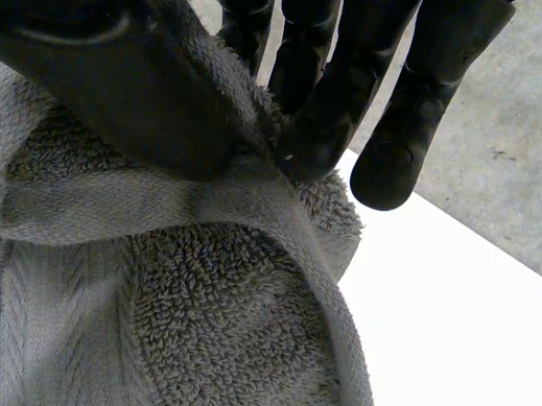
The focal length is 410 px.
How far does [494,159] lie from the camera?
0.572 m

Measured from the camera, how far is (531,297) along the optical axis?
19.70 inches

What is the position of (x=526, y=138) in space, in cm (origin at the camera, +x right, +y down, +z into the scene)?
(33.3, -8.4, 55.0)

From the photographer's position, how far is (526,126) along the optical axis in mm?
547

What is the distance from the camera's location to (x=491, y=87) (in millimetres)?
551

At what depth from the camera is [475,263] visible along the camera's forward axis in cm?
51.0

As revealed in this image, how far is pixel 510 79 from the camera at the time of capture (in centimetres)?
54.1

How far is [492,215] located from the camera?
0.593 m

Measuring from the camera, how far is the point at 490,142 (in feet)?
1.866

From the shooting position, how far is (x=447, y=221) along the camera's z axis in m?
0.578
